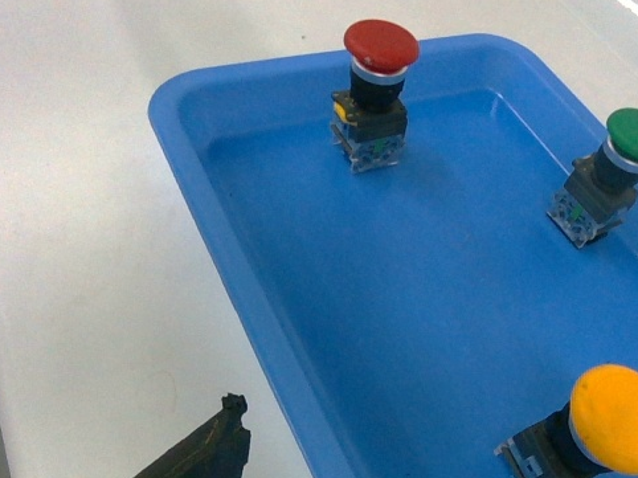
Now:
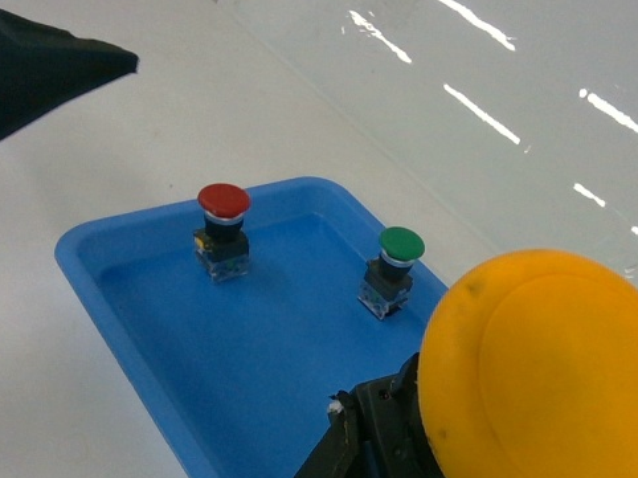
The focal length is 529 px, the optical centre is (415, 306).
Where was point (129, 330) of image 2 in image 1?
[238, 230]
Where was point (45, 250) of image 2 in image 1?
[136, 107]
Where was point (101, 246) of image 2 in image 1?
[208, 108]
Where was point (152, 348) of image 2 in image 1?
[268, 260]
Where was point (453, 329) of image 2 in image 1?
moved
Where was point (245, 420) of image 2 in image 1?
[390, 382]
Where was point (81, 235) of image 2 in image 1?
[184, 88]
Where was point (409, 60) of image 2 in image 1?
out of view
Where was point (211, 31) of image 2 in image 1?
out of view
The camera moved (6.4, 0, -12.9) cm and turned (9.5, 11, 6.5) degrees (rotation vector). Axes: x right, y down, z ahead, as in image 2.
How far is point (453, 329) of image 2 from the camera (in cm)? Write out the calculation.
In image 1: it moved, so can't triangulate
Depth ~ 6.5 cm
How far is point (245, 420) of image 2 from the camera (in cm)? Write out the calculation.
In image 1: (390, 382)
Lens distortion: small
With the camera's turn undone = (390, 382) rotated by (-9.5, -11, -6.5) degrees = (298, 487)
Disparity in y = 487 - 420 = 67 px
Pixels from centre = 487 - 306 = 181 px
Depth = (focal length * move down - pixels from centre * move ahead) / disparity = (529 * 0 - 181 * (-12.9)) / 67 = (0 - (-2334.9)) / 67 = 2334.9 / 67 = 34.8 cm
